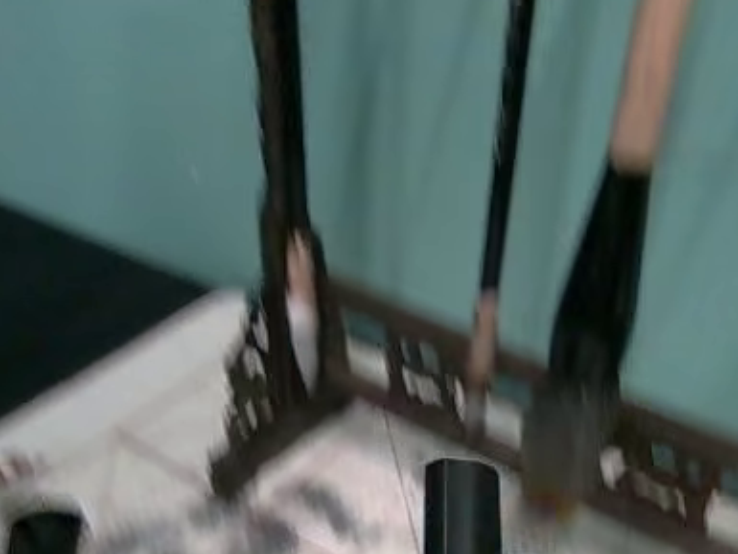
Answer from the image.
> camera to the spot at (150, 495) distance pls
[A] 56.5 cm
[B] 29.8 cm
B
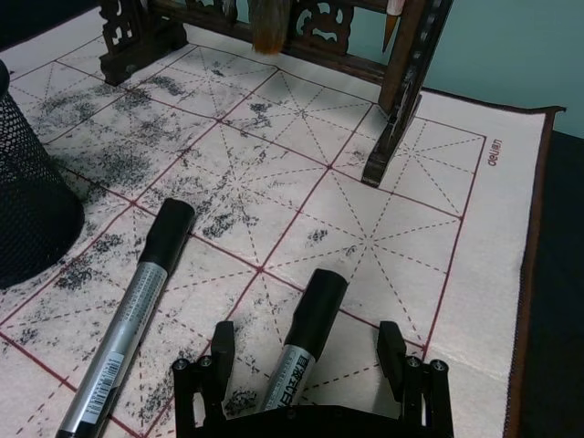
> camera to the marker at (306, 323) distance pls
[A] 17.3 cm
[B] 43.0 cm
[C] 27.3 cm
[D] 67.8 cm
A
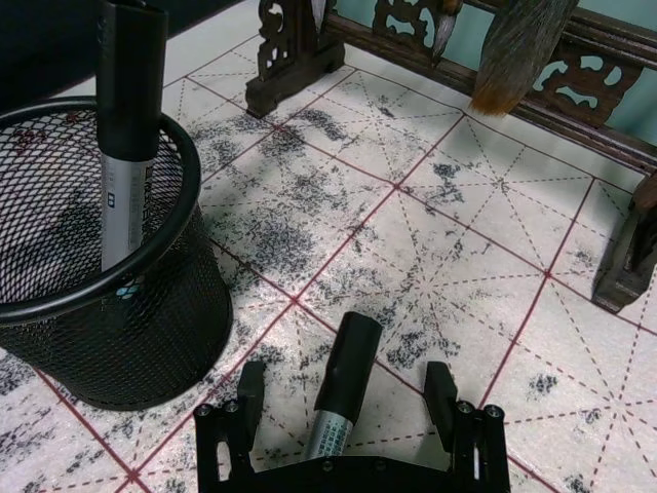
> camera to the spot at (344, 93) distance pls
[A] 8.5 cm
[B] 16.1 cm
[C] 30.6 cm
C
